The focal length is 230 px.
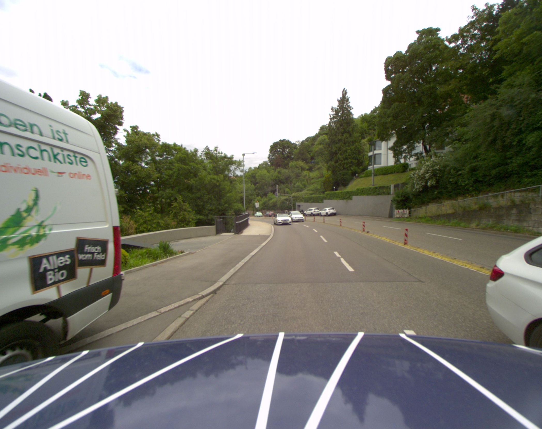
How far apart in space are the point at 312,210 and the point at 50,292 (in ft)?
157

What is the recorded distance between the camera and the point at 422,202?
75.6ft

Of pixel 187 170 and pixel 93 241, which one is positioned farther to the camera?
pixel 187 170

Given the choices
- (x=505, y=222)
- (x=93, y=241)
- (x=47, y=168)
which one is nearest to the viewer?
(x=47, y=168)

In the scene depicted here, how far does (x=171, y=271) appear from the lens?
22.9ft

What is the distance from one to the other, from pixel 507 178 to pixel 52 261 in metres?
21.4

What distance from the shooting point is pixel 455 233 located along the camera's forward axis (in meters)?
13.8

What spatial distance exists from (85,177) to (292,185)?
7569 cm

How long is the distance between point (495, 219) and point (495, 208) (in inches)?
24.4

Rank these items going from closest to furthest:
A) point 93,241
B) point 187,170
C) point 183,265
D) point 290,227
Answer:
point 93,241
point 183,265
point 187,170
point 290,227

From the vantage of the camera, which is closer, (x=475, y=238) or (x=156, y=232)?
(x=475, y=238)

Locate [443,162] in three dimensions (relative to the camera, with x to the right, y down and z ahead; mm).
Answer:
(14460, -4330, 18825)

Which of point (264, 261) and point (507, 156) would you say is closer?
point (264, 261)

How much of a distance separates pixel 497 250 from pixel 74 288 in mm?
4377

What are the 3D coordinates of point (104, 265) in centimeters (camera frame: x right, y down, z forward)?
(-183, 56, 269)

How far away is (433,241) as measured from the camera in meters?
11.1

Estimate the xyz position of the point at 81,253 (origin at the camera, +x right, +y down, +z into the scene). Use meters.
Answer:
(-1.86, 0.38, 2.41)

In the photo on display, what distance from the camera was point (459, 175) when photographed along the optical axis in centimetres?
1764

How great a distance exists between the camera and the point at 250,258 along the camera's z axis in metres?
8.80

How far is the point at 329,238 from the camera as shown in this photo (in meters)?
14.0

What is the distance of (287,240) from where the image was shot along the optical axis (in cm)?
1379

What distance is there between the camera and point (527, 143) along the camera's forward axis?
12.2 meters

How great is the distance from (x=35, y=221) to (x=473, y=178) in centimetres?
2197
